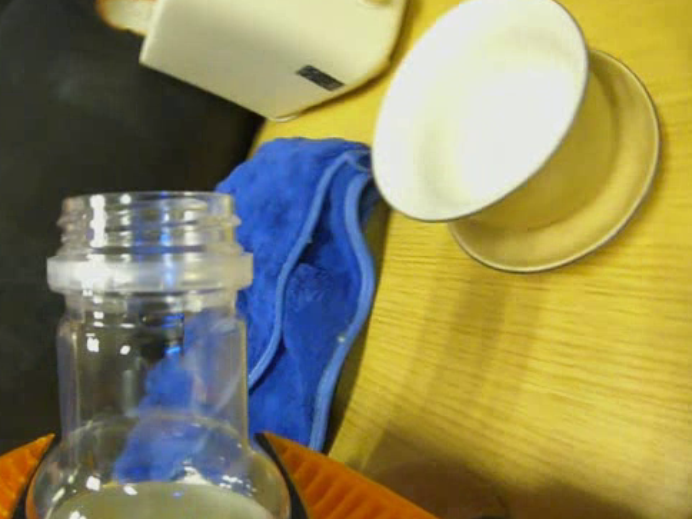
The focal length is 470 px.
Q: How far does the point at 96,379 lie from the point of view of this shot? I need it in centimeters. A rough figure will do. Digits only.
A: 7
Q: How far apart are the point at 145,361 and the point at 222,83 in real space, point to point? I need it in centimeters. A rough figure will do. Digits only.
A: 34
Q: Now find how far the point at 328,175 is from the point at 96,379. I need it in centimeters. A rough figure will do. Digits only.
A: 19
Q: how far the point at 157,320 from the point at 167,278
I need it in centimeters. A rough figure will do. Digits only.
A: 1
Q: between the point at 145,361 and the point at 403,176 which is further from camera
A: point at 403,176
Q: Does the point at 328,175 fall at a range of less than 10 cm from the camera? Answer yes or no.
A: No
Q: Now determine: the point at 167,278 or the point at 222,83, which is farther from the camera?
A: point at 222,83
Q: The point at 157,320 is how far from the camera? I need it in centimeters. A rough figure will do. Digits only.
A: 7
